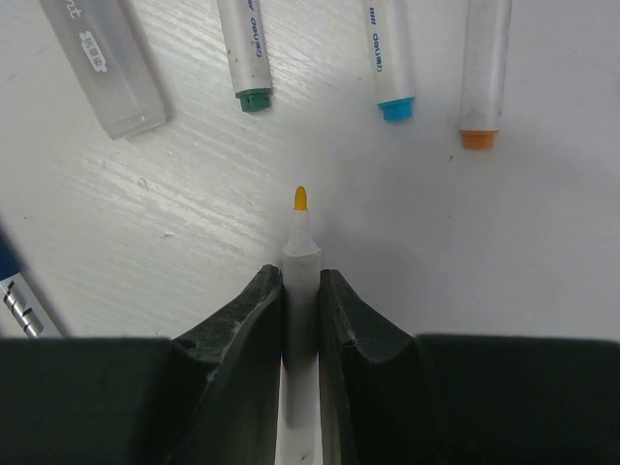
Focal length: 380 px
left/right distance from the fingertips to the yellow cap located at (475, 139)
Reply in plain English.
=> Maybe 62 mm to the right.
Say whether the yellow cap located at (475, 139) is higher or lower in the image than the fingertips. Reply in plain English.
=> The yellow cap located at (475, 139) is higher in the image.
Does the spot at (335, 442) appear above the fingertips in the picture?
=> No.
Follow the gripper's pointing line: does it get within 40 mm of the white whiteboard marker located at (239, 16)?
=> No
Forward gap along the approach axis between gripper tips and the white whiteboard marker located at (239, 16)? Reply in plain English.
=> 52 mm along the approach axis.
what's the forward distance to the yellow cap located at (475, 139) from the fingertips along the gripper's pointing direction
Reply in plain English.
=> About 29 mm, forward only.
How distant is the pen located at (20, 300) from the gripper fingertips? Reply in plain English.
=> Around 119 mm, I'd say.
